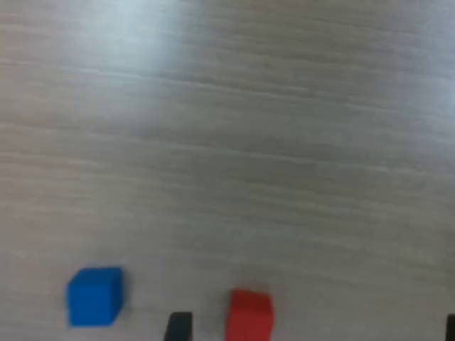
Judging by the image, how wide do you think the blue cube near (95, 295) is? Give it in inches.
approx. 1.5 inches
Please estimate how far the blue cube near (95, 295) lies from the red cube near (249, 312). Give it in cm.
approx. 8.8 centimeters
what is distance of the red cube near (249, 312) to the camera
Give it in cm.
approx. 24.8 centimeters
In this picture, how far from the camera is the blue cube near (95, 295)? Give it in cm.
approx. 24.7 centimeters
